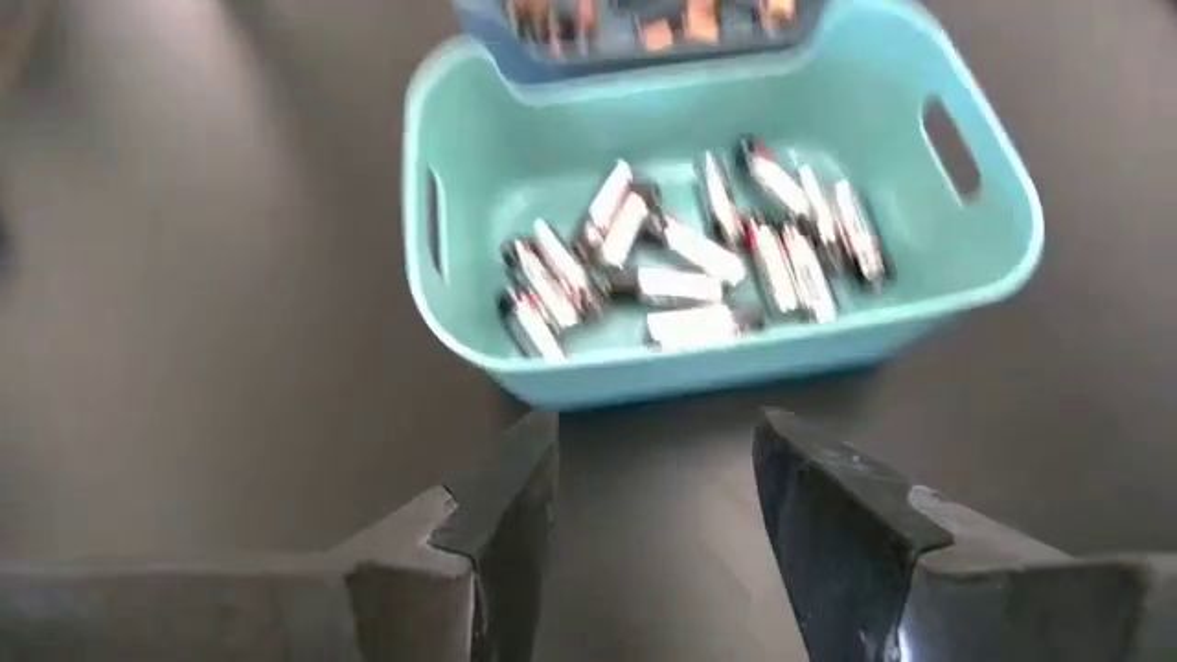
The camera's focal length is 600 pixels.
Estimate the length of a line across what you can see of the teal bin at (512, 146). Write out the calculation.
True size ≈ 20.6 cm
Edges: (405, 235), (1025, 171)
Size in pixels = sqrt((1025 - 405)^2 + (235 - 171)^2) = 623 px
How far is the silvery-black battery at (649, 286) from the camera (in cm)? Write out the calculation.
True size ≈ 4.9 cm
Edges: (611, 286), (721, 286)
Size in pixels = 721 - 611 = 110 px
Depth = focal length * true size / size in pixels = 600 * 4.9 / 110 = 26.7 cm
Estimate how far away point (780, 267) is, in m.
0.261
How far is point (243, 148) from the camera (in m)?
0.323
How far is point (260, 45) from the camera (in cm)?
35.8
